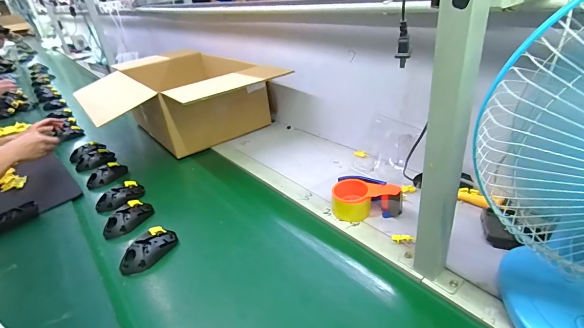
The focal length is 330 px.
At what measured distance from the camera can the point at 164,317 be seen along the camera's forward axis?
52.2cm

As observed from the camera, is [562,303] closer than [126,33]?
Yes

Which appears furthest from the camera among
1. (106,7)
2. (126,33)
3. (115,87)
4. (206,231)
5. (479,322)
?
(126,33)

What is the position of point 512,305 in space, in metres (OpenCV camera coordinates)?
(0.302, 0.194, 0.445)

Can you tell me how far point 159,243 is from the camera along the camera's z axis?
648 mm

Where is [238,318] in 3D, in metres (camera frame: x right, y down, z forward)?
(-0.084, 0.243, 0.510)

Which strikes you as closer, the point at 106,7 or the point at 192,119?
the point at 192,119

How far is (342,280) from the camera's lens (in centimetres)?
54.7

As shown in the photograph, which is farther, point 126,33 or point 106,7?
point 126,33

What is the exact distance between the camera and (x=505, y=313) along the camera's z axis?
1.522 feet

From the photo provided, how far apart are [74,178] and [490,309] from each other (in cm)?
108.4

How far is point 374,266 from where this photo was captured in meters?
0.577

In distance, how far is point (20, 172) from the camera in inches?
40.89

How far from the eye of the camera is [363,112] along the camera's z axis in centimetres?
87.2

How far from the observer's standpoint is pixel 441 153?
0.419 metres

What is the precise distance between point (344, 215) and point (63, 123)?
127.3 centimetres

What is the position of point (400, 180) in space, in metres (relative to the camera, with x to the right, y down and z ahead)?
(0.254, 0.039, 0.765)

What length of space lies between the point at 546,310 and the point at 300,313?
0.328 m

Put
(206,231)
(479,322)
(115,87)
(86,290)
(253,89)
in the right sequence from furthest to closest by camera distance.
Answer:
(115,87), (253,89), (206,231), (86,290), (479,322)

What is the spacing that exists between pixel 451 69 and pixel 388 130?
468mm

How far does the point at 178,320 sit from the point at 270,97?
2.684ft

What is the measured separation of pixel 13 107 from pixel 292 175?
1722 millimetres

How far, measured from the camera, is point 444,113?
392 mm
